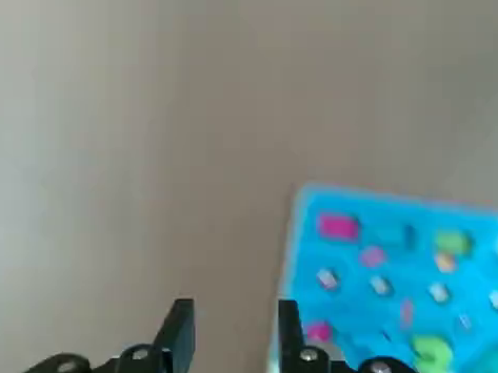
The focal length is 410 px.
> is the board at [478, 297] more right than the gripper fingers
Yes.
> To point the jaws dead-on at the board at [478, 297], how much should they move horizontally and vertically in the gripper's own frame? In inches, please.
Right by 5.7in, then down by 1.2in.
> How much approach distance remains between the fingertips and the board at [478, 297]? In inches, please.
About 3.9in.
